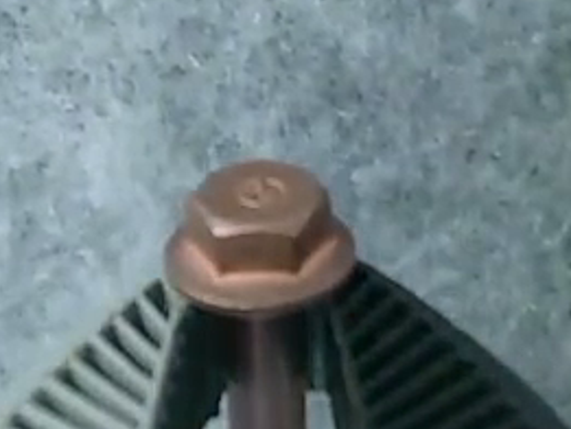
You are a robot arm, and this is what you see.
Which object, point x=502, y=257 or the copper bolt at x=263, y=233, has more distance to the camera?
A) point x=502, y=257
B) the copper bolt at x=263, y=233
A
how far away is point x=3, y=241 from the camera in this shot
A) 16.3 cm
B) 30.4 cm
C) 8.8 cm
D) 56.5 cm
A
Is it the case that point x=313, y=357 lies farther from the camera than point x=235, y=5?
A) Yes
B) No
B
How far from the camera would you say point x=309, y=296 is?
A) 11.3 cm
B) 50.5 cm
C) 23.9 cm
A
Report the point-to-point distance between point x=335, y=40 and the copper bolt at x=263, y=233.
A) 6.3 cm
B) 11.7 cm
A
